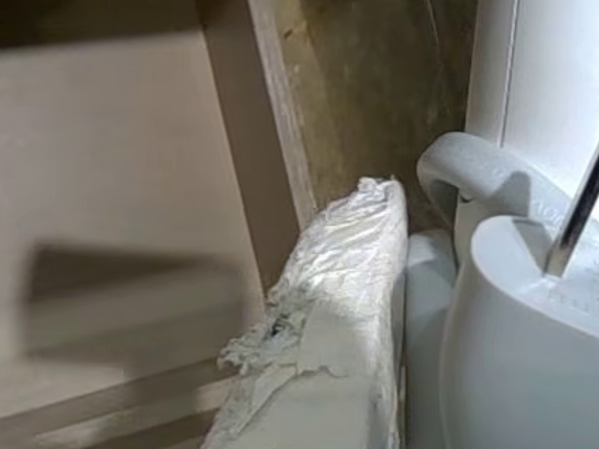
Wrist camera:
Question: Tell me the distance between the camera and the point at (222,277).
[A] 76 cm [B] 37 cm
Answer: A

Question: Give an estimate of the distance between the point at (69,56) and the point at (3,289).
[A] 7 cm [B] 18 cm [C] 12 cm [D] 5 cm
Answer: B

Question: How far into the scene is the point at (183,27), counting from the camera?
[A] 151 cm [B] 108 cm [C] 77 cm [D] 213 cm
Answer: C

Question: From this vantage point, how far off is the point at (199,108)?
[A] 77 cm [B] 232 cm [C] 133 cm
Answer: A

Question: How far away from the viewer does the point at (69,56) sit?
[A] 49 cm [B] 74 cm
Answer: B

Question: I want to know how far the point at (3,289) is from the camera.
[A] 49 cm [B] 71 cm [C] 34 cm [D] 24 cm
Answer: B

